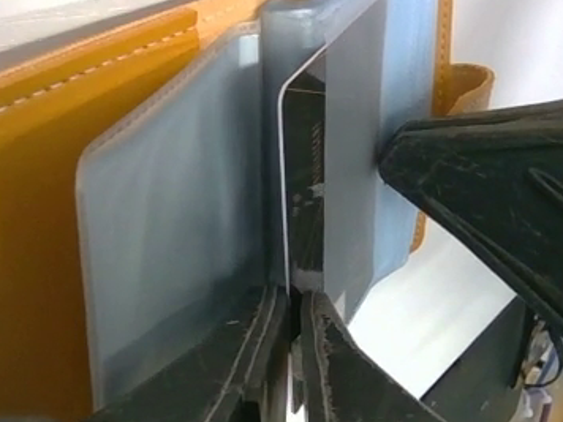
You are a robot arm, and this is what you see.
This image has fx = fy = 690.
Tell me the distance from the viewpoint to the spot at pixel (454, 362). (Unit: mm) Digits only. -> 333
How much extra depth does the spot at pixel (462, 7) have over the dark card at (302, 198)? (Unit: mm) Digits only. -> 62
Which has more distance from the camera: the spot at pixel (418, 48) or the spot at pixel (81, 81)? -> spot at pixel (418, 48)
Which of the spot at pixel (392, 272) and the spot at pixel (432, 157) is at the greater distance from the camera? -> spot at pixel (392, 272)
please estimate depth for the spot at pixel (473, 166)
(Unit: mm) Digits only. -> 160
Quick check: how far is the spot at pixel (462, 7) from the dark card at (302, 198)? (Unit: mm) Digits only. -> 98
